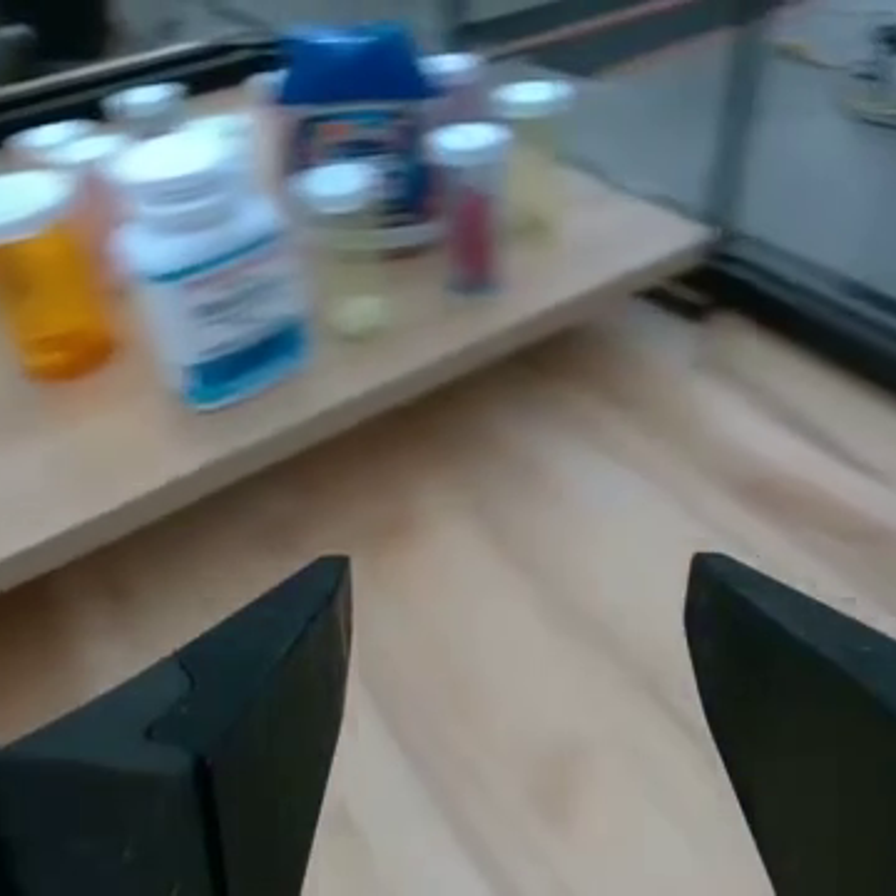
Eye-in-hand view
- how long is the white bottle seen at (202, 247) actually, not in the image
Use mm.
- It measures roughly 86 millimetres.
- Would you say the white bottle seen at (202, 247) is wider than 20 millimetres? Reply YES or NO.
- YES
- Please tell me the depth of the white bottle seen at (202, 247) as seen from the camera. Use mm.
- I'd estimate 252 millimetres.
